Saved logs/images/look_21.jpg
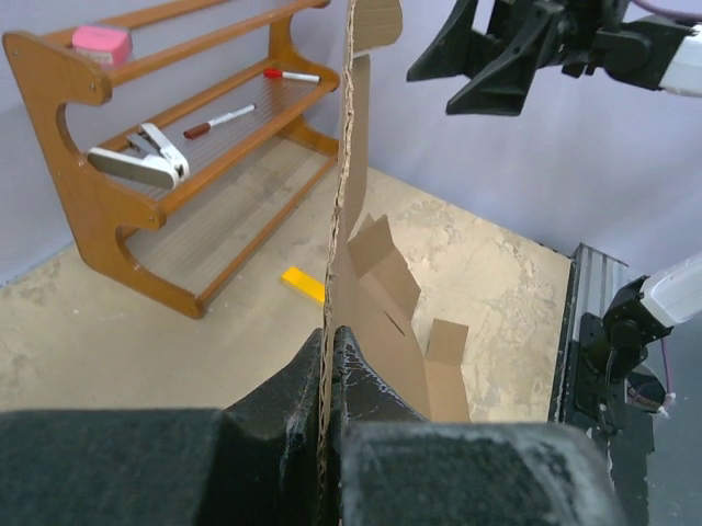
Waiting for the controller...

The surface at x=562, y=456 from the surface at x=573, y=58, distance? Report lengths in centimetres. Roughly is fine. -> 50 cm
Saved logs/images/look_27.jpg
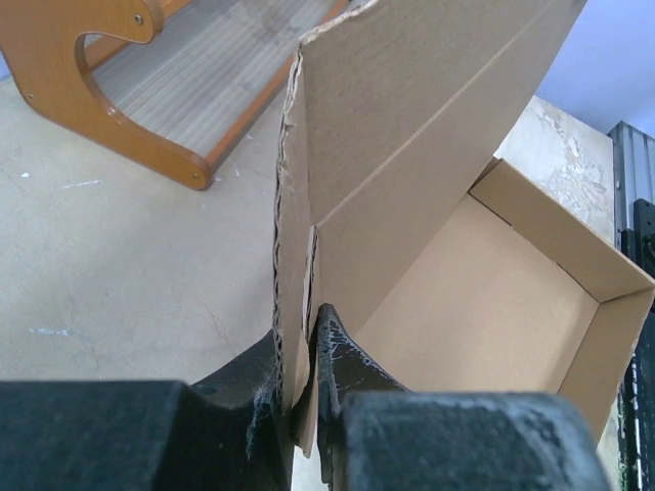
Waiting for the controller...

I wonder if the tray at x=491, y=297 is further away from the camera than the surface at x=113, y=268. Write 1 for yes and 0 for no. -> 1
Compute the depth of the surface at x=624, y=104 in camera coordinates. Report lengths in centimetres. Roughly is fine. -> 68 cm
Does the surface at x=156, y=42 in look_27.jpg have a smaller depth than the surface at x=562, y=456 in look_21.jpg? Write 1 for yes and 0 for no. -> 0
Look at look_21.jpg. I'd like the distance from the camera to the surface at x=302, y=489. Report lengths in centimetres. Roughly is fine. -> 6 cm
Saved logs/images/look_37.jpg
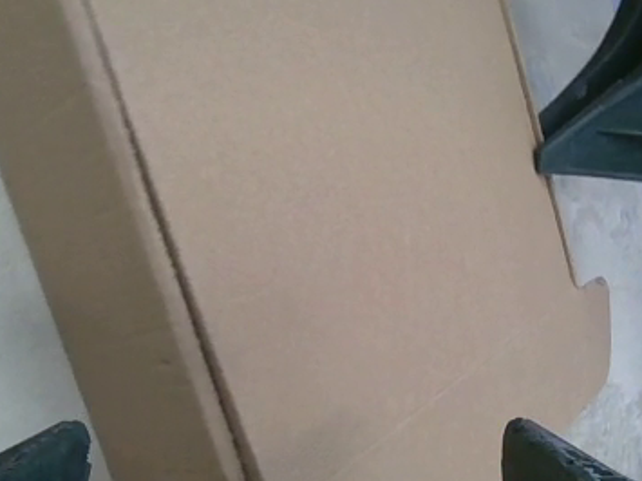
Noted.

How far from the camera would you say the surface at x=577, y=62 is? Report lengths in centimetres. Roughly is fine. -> 62 cm
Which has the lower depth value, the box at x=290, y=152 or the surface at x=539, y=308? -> the box at x=290, y=152
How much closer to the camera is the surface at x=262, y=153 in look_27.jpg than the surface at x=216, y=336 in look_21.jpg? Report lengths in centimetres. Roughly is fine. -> 12 cm
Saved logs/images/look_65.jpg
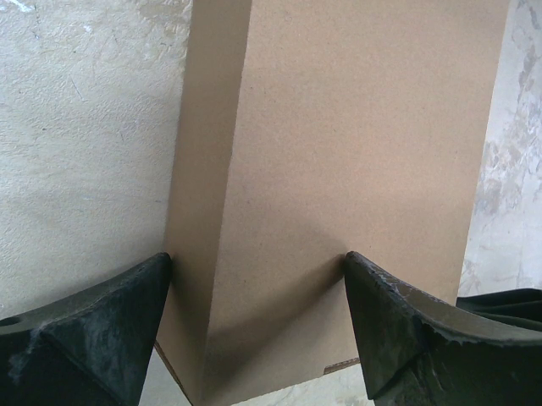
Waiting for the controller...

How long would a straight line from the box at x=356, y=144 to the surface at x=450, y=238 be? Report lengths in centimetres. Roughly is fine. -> 10 cm
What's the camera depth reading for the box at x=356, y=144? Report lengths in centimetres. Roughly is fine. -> 14 cm
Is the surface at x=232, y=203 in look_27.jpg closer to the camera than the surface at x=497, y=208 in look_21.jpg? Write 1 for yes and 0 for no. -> 1
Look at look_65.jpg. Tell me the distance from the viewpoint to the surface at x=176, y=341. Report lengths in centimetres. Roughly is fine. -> 14 cm
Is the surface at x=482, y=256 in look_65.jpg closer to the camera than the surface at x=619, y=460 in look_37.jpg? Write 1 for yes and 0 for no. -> 1
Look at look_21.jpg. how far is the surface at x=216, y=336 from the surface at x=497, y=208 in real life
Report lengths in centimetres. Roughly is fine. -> 62 cm
